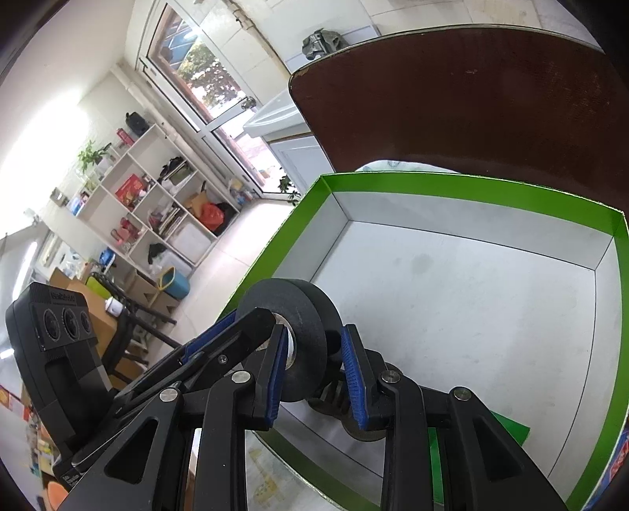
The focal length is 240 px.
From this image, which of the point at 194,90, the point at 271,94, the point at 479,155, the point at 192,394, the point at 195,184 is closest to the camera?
the point at 192,394

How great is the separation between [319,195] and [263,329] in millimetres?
152

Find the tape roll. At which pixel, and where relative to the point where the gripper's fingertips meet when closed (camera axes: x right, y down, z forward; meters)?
(310, 326), offset (-0.003, -0.007, -0.009)

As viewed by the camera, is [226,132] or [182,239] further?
[182,239]

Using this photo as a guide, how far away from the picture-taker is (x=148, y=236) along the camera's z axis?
1.67 m

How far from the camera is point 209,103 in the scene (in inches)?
54.01

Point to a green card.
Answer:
(516,429)

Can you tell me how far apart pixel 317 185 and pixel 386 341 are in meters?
0.15

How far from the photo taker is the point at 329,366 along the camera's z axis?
0.377 feet

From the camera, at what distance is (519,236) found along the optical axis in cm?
13.7

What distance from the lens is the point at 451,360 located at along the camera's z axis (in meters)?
0.14

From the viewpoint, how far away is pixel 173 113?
1392 millimetres

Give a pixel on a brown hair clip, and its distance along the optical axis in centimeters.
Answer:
(334, 397), 14.5 centimeters

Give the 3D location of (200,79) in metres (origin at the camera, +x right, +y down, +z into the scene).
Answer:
(-0.804, -1.346, 1.189)

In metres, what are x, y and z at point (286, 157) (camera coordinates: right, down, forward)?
(-0.088, -0.362, 0.731)

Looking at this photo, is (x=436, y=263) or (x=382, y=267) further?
(x=382, y=267)

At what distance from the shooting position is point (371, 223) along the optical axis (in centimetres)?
24.8

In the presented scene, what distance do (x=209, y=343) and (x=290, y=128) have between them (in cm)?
61.3

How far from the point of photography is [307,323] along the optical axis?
122 mm

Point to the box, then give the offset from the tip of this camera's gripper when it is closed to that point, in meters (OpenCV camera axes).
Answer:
(463,185), offset (0.107, -0.096, 0.013)

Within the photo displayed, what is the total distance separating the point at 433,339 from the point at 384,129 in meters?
0.20
